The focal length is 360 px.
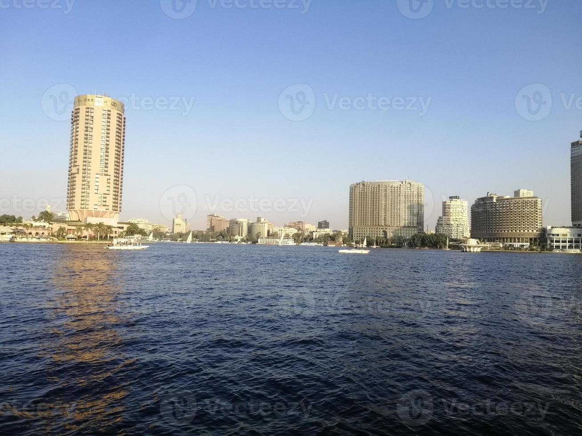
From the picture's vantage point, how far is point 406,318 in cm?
3152

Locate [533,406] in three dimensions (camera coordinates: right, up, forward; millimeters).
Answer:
(10481, -8164, 15523)

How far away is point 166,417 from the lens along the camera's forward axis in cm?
1378

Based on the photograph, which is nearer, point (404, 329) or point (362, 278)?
point (404, 329)

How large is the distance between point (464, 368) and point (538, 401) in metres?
3.98

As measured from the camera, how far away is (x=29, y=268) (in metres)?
64.4

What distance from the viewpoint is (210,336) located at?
2462 cm

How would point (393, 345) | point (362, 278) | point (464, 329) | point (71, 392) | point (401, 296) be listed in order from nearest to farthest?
point (71, 392) < point (393, 345) < point (464, 329) < point (401, 296) < point (362, 278)

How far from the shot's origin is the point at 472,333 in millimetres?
27250

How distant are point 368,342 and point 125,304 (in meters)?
23.5

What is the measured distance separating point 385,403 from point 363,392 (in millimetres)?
1281

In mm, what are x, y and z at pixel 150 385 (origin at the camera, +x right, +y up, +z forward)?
(-6433, -7668, 16484)

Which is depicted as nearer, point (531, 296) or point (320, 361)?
point (320, 361)

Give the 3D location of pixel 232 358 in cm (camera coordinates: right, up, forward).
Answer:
(-332, -796, 2031)

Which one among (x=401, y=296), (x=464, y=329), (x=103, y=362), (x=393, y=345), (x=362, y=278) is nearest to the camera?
(x=103, y=362)

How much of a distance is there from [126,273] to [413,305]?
155ft

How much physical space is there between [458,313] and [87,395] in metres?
31.3

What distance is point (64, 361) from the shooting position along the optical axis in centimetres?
1909

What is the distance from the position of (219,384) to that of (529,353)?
19.3 m

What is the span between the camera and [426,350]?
74.4ft

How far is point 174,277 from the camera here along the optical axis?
5838 centimetres

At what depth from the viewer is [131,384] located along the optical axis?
16.6 metres

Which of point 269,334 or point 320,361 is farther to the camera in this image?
point 269,334
